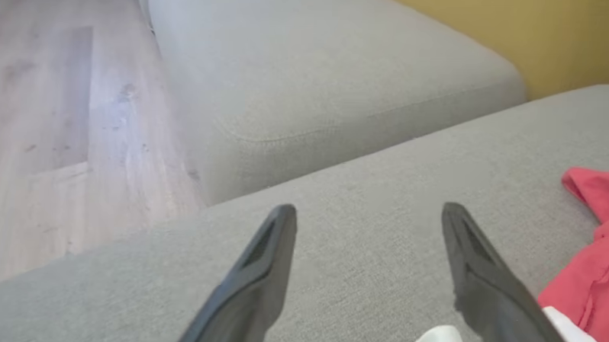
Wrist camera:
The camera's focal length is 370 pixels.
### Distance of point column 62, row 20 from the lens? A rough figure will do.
Roughly 2049 millimeters.

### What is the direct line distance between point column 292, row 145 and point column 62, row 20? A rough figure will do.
approx 2076 millimeters

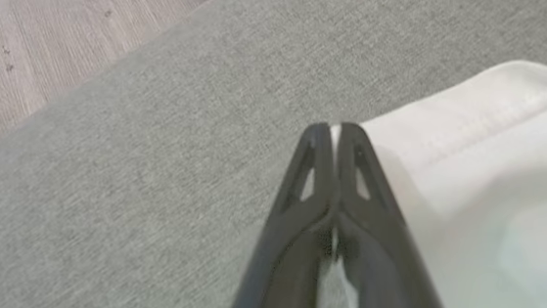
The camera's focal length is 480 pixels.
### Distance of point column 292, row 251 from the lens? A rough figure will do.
Roughly 76 millimeters.

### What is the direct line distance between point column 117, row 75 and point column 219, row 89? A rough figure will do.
approx 54 millimeters

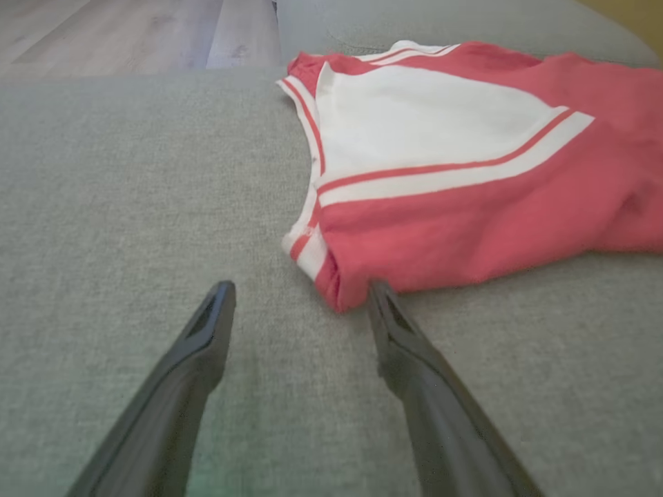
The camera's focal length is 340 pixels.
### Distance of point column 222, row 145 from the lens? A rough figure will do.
Roughly 172 millimeters.

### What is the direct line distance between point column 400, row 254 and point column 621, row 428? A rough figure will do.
approx 81 millimeters

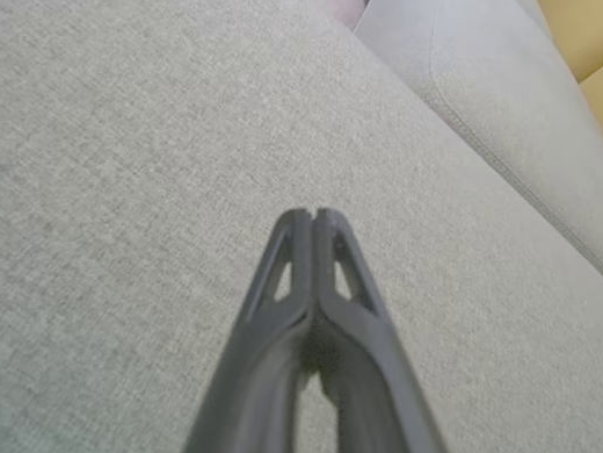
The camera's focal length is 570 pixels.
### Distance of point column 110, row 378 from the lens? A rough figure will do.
Roughly 152 millimeters.

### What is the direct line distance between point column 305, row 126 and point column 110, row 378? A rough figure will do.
approx 159 millimeters

